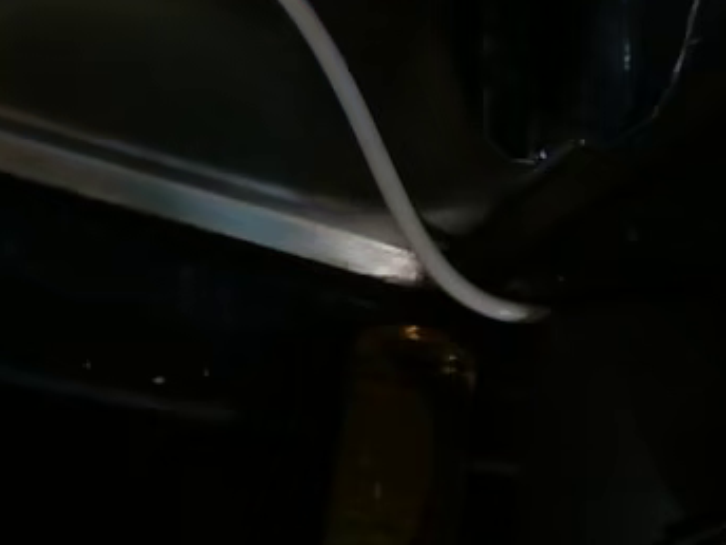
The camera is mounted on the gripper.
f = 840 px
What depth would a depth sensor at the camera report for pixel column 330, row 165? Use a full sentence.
By my estimate, pixel column 330, row 165 is 41.9 cm from the camera.
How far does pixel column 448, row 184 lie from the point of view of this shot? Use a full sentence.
The estimated depth of pixel column 448, row 184 from the camera is 40.5 cm.
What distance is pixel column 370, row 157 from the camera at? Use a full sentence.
By my estimate, pixel column 370, row 157 is 39.7 cm from the camera.
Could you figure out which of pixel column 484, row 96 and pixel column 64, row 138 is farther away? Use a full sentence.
Between pixel column 484, row 96 and pixel column 64, row 138, the more distant from the lens is pixel column 64, row 138.
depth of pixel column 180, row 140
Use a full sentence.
By my estimate, pixel column 180, row 140 is 40.6 cm from the camera.
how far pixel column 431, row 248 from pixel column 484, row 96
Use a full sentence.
The straight-line distance between pixel column 431, row 248 and pixel column 484, row 96 is 31.5 cm.
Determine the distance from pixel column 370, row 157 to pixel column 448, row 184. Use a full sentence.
distance from pixel column 370, row 157 to pixel column 448, row 184 is roughly 4.0 cm
